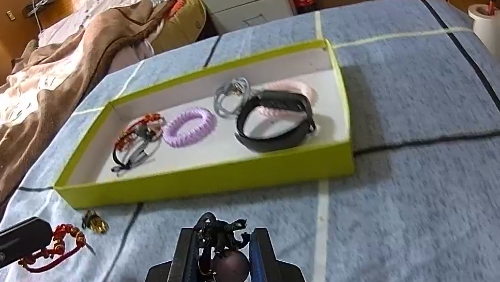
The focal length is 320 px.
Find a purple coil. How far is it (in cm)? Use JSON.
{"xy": [195, 135], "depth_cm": 29.8}
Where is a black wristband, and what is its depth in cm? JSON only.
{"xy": [270, 99], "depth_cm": 26.1}
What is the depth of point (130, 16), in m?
1.29
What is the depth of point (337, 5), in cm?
142.5
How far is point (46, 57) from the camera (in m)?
1.58
